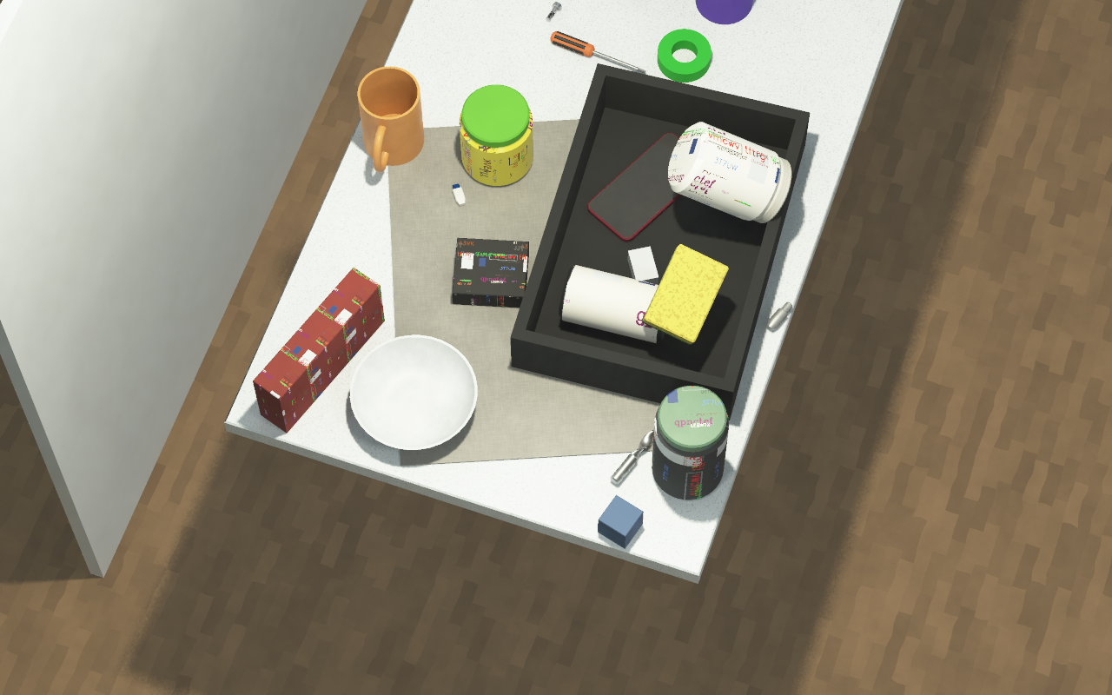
**Question:** Quick check: how far is the screwdriver at pixel x=584, y=48 from the surface at x=404, y=99?
**Answer:** approx. 0.24m

**Question:** Say how far the block at pixel x=620, y=521 is from the box at pixel x=490, y=272.
**Answer:** approx. 0.35m

**Question:** Estimate how far from the lens the block at pixel x=620, y=521 is.
**Answer:** approx. 3.08m

**Question:** What is the distance between the camera and the surface at x=404, y=99?
**Answer:** approx. 3.32m

